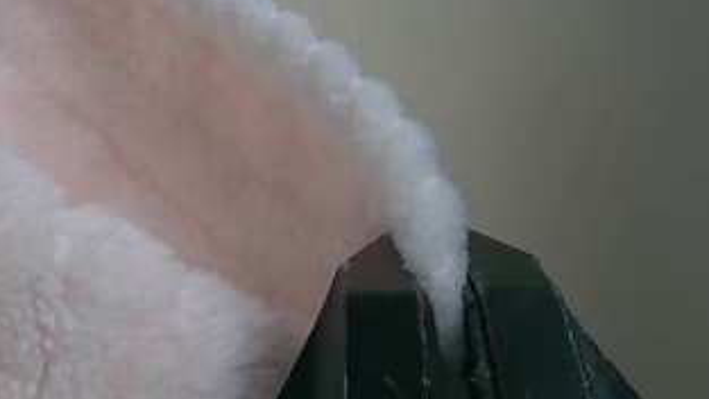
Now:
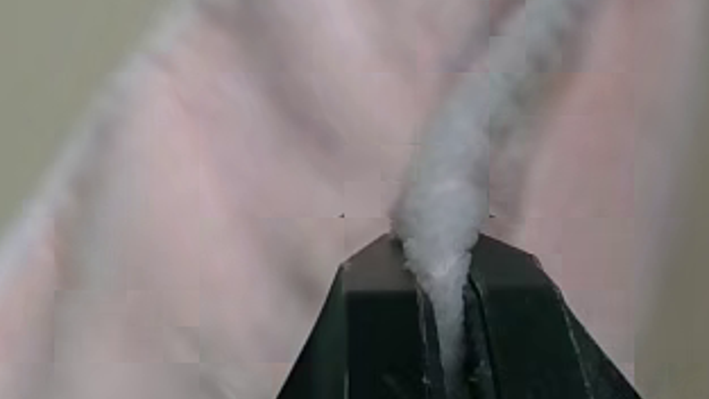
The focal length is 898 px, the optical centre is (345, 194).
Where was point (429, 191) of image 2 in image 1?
moved
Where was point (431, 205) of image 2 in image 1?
moved
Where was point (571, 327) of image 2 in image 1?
on the gripper
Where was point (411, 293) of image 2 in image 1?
on the gripper
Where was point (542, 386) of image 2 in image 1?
on the gripper
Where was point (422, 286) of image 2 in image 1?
on the gripper
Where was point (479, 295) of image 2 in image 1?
on the gripper
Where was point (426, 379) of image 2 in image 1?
on the gripper
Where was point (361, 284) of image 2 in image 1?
on the gripper
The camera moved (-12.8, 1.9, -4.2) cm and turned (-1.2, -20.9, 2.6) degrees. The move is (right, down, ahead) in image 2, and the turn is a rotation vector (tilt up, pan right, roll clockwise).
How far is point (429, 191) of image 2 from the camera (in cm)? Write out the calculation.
In image 1: it moved, so can't triangulate
Depth ~ 9.3 cm
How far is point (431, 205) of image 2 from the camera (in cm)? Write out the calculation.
In image 1: it moved, so can't triangulate
Depth ~ 9.0 cm
